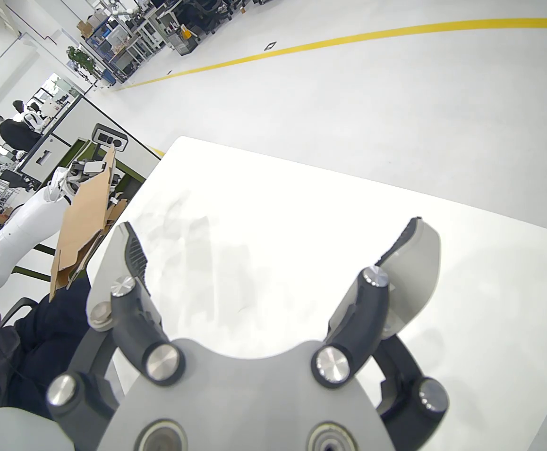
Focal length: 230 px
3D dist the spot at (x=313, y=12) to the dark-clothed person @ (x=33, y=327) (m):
3.65
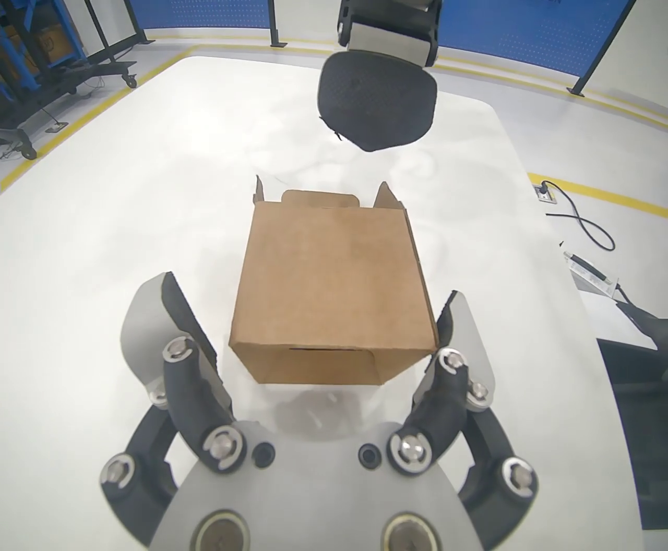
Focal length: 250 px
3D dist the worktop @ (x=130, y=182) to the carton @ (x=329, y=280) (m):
0.28
